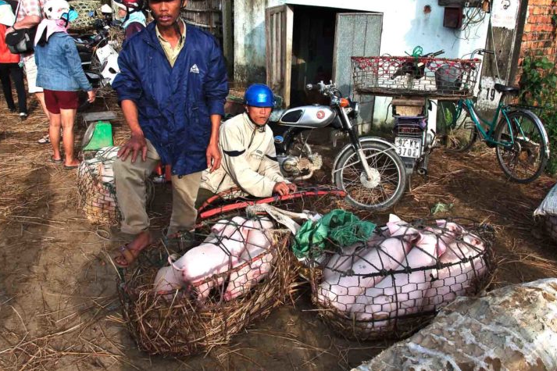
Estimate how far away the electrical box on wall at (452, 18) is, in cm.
587.5
